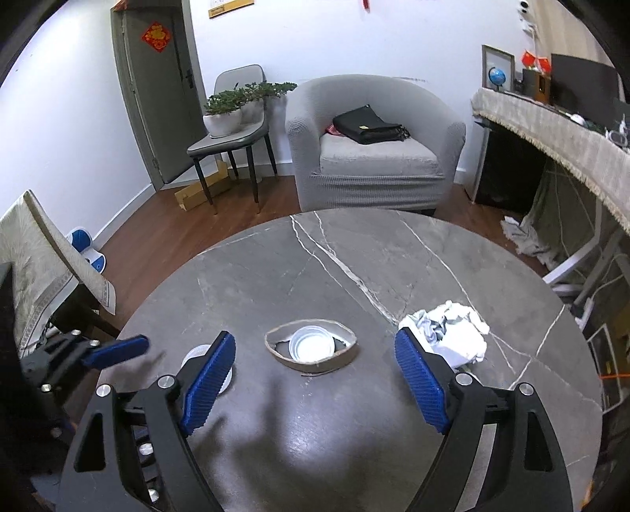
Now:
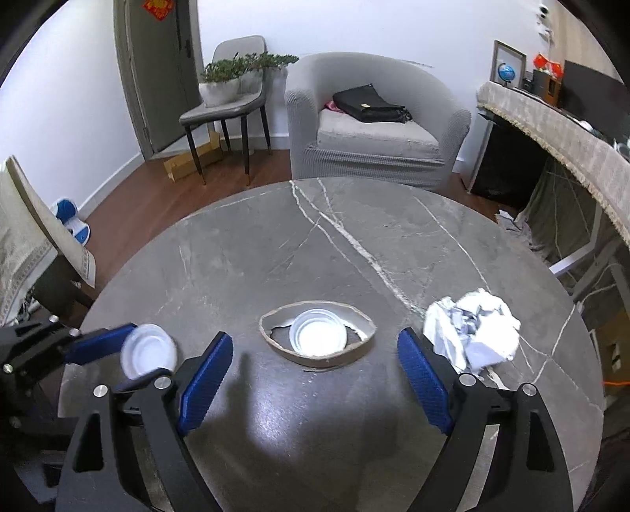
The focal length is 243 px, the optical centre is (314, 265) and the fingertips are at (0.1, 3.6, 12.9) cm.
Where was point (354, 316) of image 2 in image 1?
[340, 330]
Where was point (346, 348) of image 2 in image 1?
[333, 354]
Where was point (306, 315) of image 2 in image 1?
[302, 331]
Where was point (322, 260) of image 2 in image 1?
[318, 285]
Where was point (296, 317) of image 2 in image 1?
[294, 333]
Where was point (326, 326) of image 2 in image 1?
[318, 339]
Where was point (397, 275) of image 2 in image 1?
[382, 294]
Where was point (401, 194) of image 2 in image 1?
[389, 219]
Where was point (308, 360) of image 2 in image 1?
[303, 366]
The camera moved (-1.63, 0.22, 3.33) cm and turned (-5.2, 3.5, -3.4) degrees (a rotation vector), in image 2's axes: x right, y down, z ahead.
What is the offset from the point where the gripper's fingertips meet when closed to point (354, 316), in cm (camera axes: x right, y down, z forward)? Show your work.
Same point in image 1: (340, 330)
Lens distortion: small
With the camera's turn undone = (340, 330) rotated by (5.2, -3.5, 3.4) degrees = (322, 308)
Shift in x = 322 - 354 = -32 px
Pixels from centre = 322 - 314 = 8 px
Depth = (focal length × move right - pixels from centre × move ahead) / shift = (243 × (-1.63) - 8 × 3.33) / (-32) = (-396.09 - 26.64) / (-32) = -422.73 / (-32) = 13.2 cm
Right of the camera = (x - centre x) × depth / focal length = (354 - 314) × 13.2 / 243 = 2.2 cm
Down from the camera = (y - centre y) × depth / focal length = (316 - 265) × 13.2 / 243 = 2.8 cm
Offset = (right, down, depth) - fingertips = (2.2, 2.8, 13.2) - (0.1, 3.6, 12.9) = (2.1, -0.8, 0.3) cm
If I closed now, would that point be between the fingertips? maybe
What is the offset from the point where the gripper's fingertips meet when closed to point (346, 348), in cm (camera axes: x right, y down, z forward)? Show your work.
Same point in image 1: (333, 354)
Lens distortion: small
With the camera's turn undone = (333, 354) rotated by (5.2, -3.5, 3.4) degrees = (313, 330)
Shift in x = 313 - 346 = -33 px
Pixels from centre = 313 - 314 = -1 px
Depth = (focal length × move right - pixels from centre × move ahead) / shift = (243 × (-1.63) - (-1) × 3.33) / (-33) = (-396.09 - (-3.33)) / (-33) = -392.76 / (-33) = 11.9 cm
Right of the camera ≈ 1.6 cm
Down from the camera ≈ 4.3 cm
Offset = (right, down, depth) - fingertips = (1.6, 4.3, 11.9) - (0.1, 3.6, 12.9) = (1.5, 0.7, -1.0) cm
If I closed now, would that point be between the fingertips? yes
